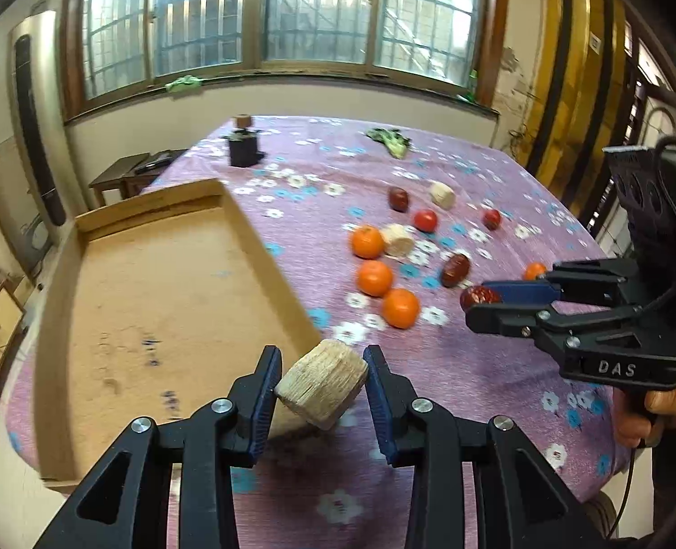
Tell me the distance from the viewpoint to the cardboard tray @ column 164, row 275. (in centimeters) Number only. 22.5
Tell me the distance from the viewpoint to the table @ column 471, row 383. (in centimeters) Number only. 19.3
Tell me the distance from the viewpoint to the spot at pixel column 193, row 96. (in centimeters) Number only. 111.2
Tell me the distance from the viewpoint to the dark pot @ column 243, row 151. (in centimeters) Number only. 42.0
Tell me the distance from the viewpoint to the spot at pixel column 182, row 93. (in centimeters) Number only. 108.2
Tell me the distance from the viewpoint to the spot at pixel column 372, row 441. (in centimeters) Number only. 15.0
